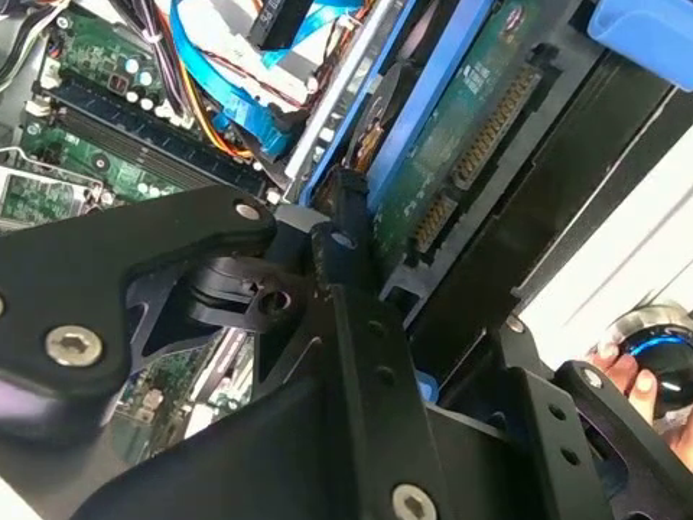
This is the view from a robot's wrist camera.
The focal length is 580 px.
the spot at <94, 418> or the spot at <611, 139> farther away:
spot at <611, 139>
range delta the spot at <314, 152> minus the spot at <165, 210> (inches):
4.8
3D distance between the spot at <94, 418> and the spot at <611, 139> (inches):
3.4
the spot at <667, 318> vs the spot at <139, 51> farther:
spot at <667, 318>
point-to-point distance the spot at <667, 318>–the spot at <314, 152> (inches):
13.0
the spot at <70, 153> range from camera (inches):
14.3
